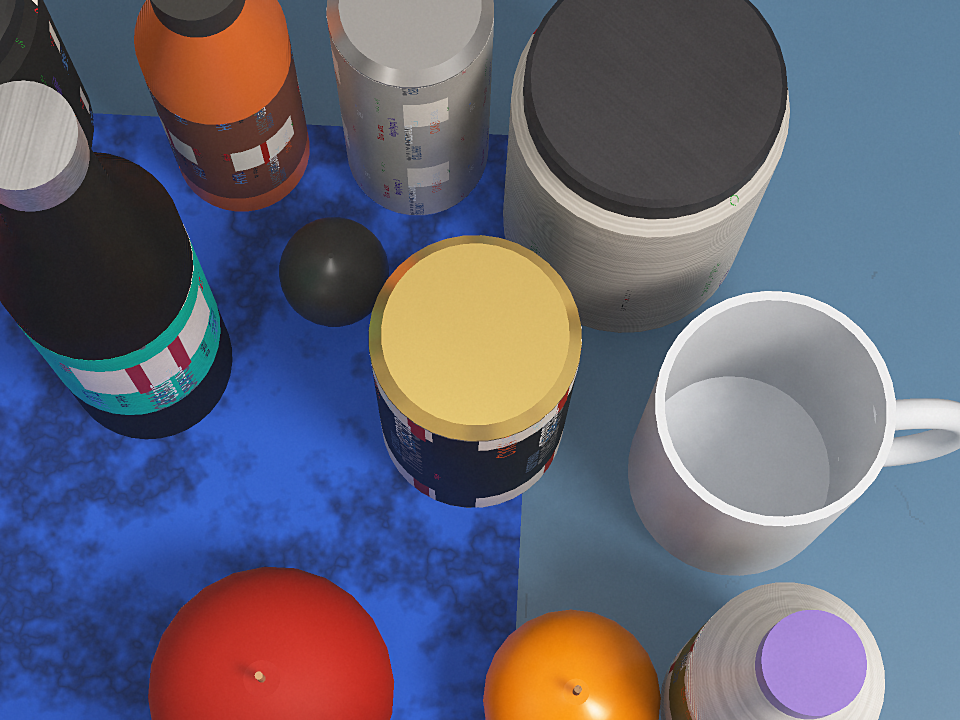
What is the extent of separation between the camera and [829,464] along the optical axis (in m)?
0.734

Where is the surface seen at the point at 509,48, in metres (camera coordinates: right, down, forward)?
(0.011, -0.120, 0.778)

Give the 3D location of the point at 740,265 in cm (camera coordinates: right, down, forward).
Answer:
(9.8, -3.5, 75.7)

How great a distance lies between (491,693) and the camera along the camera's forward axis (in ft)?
2.215

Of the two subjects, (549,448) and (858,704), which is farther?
(549,448)

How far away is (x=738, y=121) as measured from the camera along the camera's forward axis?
0.621 meters

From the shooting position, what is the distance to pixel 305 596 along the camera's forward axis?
2.160 feet

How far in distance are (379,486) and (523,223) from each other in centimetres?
11.4

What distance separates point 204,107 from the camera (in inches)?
25.85

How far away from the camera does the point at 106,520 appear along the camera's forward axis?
729mm

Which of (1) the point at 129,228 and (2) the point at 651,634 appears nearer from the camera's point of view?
(1) the point at 129,228

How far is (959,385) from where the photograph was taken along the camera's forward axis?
74.7cm

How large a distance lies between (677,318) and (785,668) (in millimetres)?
197

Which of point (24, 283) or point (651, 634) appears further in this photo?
point (651, 634)

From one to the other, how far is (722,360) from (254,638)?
195 millimetres

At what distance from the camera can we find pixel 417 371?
2.027 ft

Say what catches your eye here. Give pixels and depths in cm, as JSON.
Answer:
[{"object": "can", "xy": [474, 368], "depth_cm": 61.8}, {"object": "ball", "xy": [333, 271], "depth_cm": 71.2}]

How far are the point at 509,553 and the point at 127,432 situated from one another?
0.473 ft
